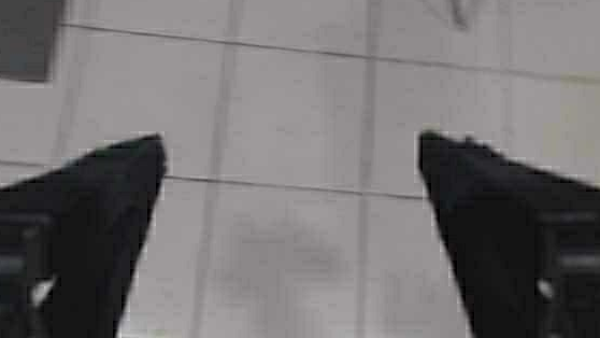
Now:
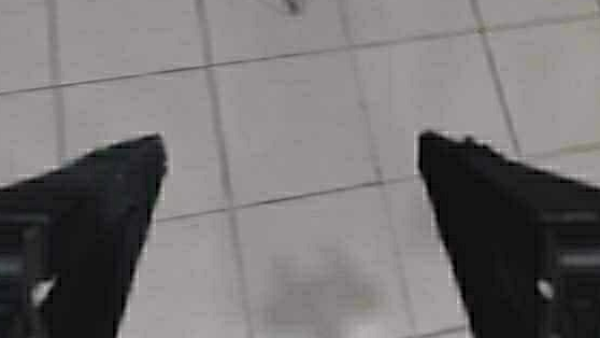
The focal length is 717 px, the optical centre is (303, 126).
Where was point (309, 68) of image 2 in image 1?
[464, 82]
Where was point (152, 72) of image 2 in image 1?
[319, 52]
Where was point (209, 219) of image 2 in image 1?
[346, 199]
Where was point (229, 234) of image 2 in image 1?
[362, 217]
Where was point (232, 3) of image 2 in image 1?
[404, 7]
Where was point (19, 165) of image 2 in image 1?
[185, 107]
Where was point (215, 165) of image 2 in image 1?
[361, 151]
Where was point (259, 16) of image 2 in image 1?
[427, 24]
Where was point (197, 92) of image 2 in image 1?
[357, 80]
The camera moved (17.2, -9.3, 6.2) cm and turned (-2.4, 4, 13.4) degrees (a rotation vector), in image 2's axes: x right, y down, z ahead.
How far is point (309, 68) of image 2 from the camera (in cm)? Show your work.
In image 1: (464, 82)
Lens distortion: small
Corrected for the turn = (464, 82) rotated by (2.4, -4, -13.4) degrees = (395, 23)
Disparity in x = 395 - 309 = 86 px
Pixels from centre = 395 - 303 = 92 px
Depth = (focal length * move right - pixels from centre * move ahead) / disparity = (717 * 17.2 - 92 * 6.2) / 86 = (12332.4 - 570.4) / 86 = 11762 / 86 = 136.8 cm
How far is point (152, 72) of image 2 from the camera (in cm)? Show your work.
In image 1: (319, 52)
Lens distortion: small
Corrected for the turn = (319, 52) rotated by (2.4, -4, -13.4) degrees = (248, 26)
Disparity in x = 248 - 152 = 96 px
Pixels from centre = 248 - 303 = -55 px
Depth = (focal length * move right - pixels from centre * move ahead) / disparity = (717 * 17.2 - (-55) * 6.2) / 96 = (12332.4 - (-341)) / 96 = 12673.4 / 96 = 132.0 cm
